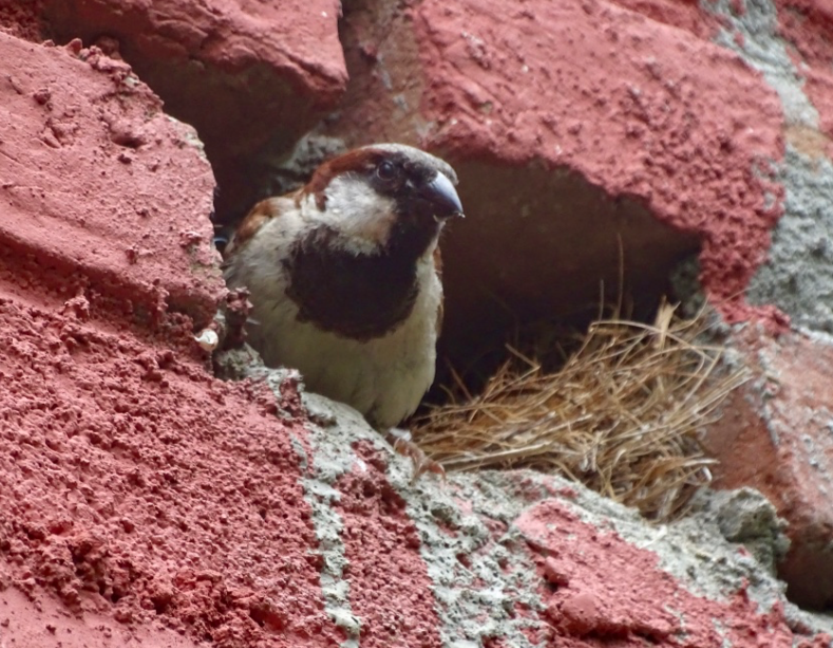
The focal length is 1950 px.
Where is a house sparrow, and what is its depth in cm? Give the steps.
Location: (351, 277)
Endpoints: (338, 400), (365, 146)
Size in the image = √((365 − 338)² + (400 − 146)²) = 255 px
Physical size ≈ 6.2 cm
Distance = focal length × physical size / size in the image = 1950 × 6.2 / 255 = 47.4 cm
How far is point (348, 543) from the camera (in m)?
0.368
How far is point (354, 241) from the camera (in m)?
0.476
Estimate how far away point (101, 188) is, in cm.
37.3
